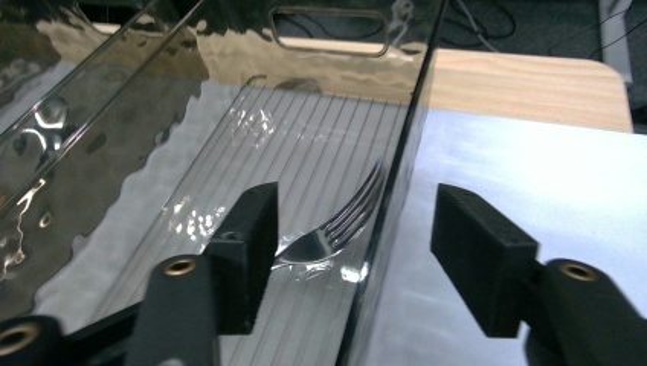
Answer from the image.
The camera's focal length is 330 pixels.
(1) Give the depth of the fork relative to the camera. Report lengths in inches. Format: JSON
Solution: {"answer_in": 7.6}
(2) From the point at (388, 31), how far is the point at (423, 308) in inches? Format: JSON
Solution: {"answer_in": 6.7}
